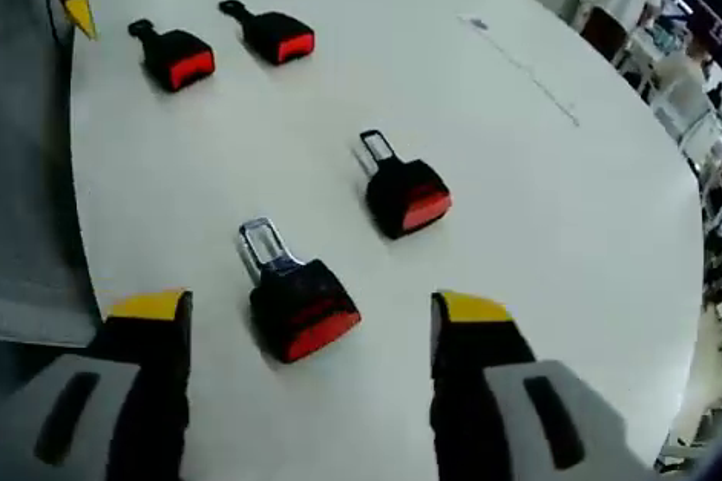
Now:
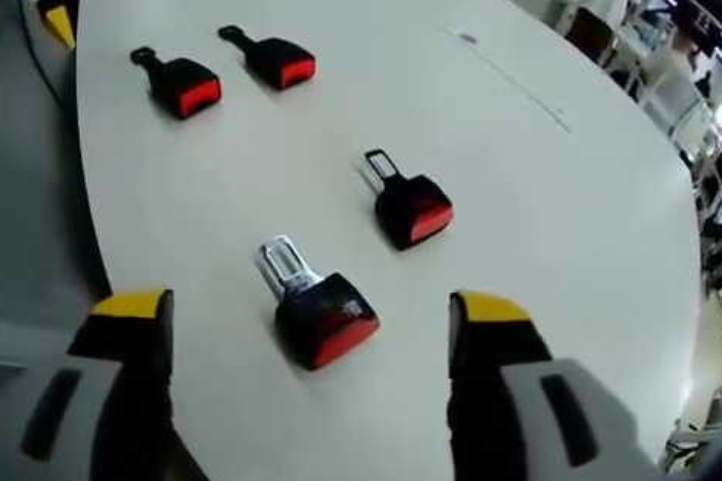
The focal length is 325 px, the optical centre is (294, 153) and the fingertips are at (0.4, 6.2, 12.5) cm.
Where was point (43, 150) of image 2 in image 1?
[39, 122]
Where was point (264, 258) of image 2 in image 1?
[243, 239]
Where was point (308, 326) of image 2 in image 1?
[285, 315]
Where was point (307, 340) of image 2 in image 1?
[282, 330]
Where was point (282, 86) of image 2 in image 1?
[279, 61]
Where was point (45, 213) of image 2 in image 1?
[33, 185]
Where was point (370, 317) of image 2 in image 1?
[350, 310]
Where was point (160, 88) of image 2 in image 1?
[153, 60]
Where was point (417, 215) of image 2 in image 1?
[411, 202]
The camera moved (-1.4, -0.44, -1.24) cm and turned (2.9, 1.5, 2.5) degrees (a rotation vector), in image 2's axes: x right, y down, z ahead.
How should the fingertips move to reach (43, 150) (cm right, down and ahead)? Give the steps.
Match in image 1: (39, 122)
Lens distortion: too large to triangulate
Depth: about 23.6 cm
Right of the camera: about -23.3 cm
Down from the camera: about -0.3 cm
Offset = (right, down, depth) - fingertips = (-23.3, -0.3, 23.6) - (0.4, 6.2, 12.5) = (-23.7, -6.5, 11.1) cm
Is that point where the fingertips would close? no
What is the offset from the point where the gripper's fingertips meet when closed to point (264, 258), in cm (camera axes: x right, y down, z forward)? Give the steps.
Match in image 1: (243, 239)
Lens distortion: small
With the camera's turn undone = (243, 239) rotated by (-2.9, -1.5, -2.5) degrees = (238, 260)
Shift in x = 238 - 264 = -26 px
Pixels from centre = 238 - 294 = -56 px
Depth = (focal length * move right - pixels from centre * move ahead) / shift = (325 * (-1.4) - (-56) * (-1.24)) / (-26) = (-455 - 69.44) / (-26) = -524.44 / (-26) = 20.2 cm
Right of the camera: about -2.0 cm
Down from the camera: about 6.7 cm
Offset = (right, down, depth) - fingertips = (-2.0, 6.7, 20.2) - (0.4, 6.2, 12.5) = (-2.4, 0.5, 7.7) cm
Is that point where the fingertips would close? no
